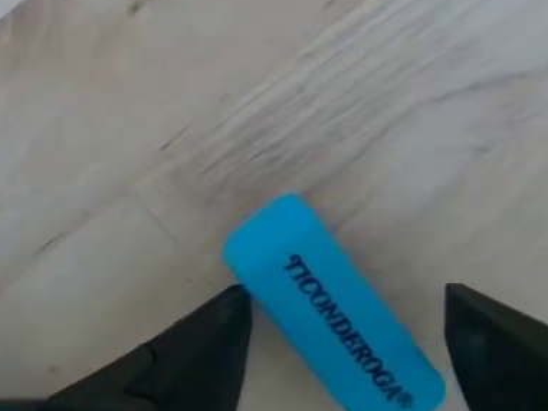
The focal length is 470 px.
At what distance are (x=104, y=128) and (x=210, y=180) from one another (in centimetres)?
2.5

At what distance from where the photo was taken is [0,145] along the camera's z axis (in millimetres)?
100

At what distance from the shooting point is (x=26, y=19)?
0.10 meters

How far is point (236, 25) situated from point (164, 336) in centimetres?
6.5

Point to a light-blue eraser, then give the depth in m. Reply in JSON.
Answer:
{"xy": [331, 342], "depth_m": 0.086}

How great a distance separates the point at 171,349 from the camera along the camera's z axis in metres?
0.07

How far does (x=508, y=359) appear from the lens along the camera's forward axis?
7.5 cm

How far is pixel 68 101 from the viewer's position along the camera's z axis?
0.329ft

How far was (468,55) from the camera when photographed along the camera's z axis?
0.10m

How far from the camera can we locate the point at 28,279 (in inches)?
3.97

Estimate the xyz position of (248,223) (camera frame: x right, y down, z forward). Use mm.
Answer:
(-5, 3, 89)

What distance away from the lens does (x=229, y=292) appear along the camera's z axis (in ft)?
0.32

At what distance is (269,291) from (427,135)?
0.160ft

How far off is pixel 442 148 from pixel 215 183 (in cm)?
5.0

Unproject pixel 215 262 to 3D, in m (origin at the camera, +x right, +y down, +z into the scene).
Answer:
(-0.013, 0.012, 0.101)
